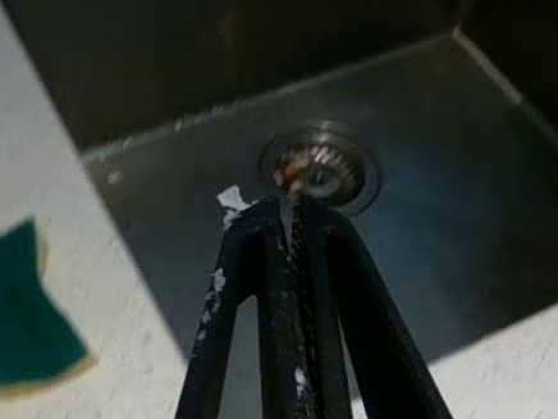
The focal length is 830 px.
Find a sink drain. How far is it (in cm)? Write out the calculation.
Pixel: (320, 168)
Endpoints: (266, 146), (379, 181)
Span in the image = sqrt((379 - 266)^2 + (181 - 146)^2) = 118 px
Physical span: about 11.6 cm
Depth = focal length * physical span / span in the image = 830 * 11.6 / 118 = 81.6 cm
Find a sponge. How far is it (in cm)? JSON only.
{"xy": [36, 354], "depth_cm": 44.3}
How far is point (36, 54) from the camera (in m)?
0.68
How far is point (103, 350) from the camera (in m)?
0.45
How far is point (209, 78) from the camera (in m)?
0.79
